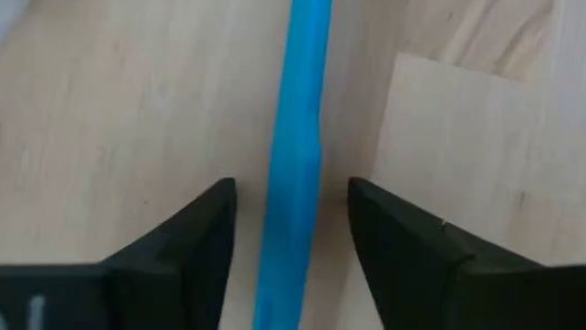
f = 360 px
Input: I'd like to know the vertical offset, gripper frame, from my fingers' line to the thin blue long-handled brush located at (299, 121).
Output: Jog 1.0 inches up.
Input: What's the camera's distance to the thin blue long-handled brush located at (299, 121)?
Output: The depth is 3.8 inches.
